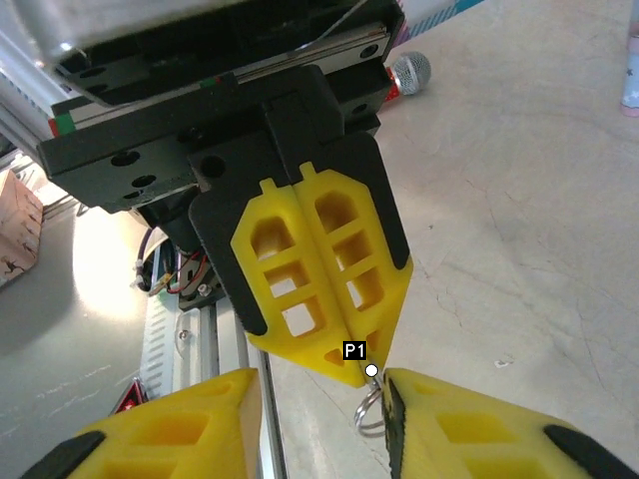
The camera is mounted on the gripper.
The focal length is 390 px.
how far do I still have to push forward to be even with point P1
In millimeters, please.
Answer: Approx. 14 mm.
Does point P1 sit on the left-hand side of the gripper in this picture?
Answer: No.
